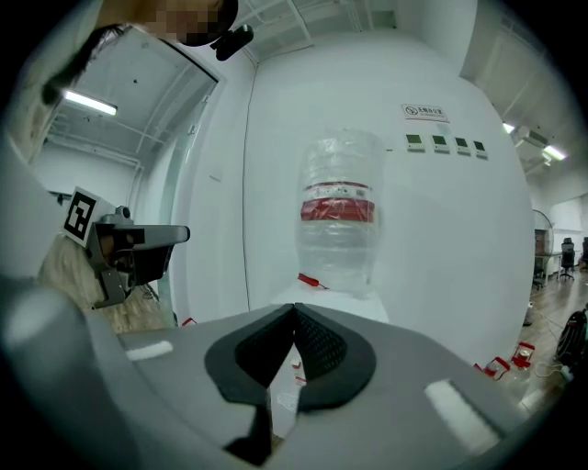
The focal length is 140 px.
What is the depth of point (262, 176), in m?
0.762
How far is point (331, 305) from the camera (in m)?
0.352
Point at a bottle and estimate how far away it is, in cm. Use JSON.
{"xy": [337, 220], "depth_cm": 33.6}
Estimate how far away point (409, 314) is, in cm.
41.7
